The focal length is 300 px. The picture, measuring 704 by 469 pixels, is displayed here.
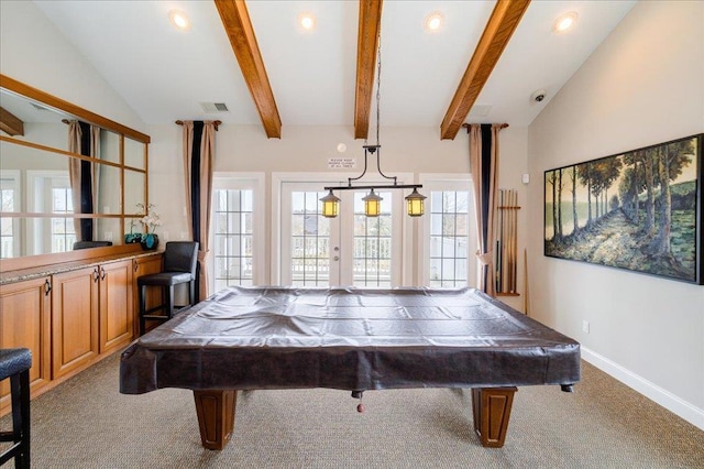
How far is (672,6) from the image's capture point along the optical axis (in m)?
2.31

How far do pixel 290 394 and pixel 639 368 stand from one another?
2.96 meters

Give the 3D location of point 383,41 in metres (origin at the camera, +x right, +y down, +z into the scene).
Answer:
(0.30, -1.87, 2.91)

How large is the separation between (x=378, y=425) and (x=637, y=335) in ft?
7.80

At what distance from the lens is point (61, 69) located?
2.99 m

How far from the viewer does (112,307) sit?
312cm

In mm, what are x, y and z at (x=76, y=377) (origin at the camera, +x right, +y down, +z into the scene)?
(-2483, 1283, 2707)

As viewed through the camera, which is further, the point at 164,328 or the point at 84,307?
the point at 84,307

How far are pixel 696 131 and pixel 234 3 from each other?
358 centimetres

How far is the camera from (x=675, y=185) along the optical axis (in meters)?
2.28

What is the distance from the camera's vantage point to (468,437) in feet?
6.43

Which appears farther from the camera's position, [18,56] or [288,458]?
[18,56]

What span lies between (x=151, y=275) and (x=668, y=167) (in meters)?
5.02

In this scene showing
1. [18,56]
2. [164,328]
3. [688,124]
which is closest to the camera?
[164,328]

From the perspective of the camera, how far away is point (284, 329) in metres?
1.77

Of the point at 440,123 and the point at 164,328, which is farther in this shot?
the point at 440,123

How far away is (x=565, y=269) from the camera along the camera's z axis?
11.3 ft

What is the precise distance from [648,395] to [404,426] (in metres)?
2.10

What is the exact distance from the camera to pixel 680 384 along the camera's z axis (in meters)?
2.25

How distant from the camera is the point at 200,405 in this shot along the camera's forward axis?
5.78 ft

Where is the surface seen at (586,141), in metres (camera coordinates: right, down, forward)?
(2.44, -0.97, 3.12)

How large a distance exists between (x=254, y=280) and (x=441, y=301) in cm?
265

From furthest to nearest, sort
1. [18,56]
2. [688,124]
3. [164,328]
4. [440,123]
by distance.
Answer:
[440,123]
[18,56]
[688,124]
[164,328]
